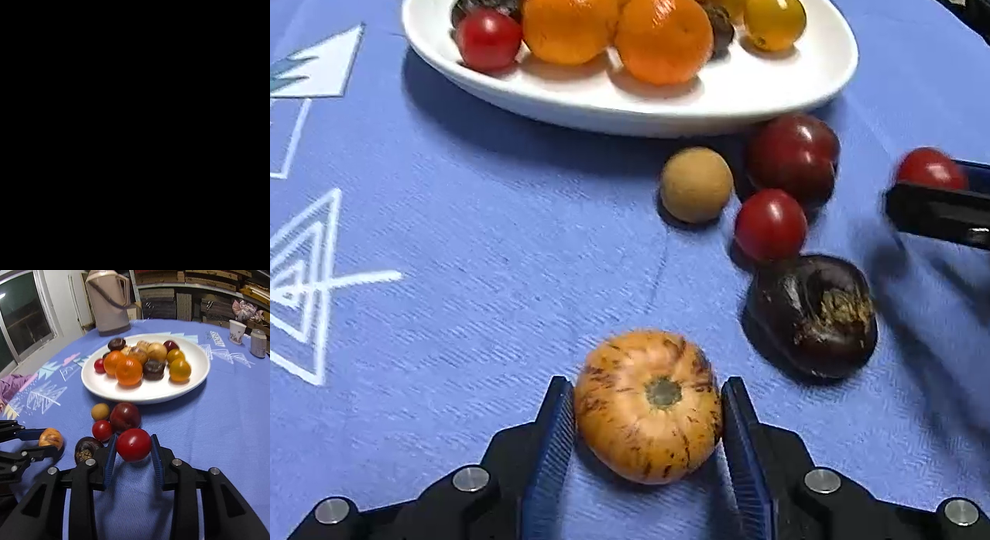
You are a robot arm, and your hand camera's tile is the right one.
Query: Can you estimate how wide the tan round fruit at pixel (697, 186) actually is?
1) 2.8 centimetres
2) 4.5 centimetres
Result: 1) 2.8 centimetres
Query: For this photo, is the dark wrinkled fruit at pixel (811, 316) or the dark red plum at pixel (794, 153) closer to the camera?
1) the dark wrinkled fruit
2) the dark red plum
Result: 1) the dark wrinkled fruit
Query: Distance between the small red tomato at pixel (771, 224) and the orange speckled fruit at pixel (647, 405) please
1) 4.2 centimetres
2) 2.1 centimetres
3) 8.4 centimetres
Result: 3) 8.4 centimetres
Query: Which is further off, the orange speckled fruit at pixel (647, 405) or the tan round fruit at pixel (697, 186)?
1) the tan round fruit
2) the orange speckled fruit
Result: 1) the tan round fruit
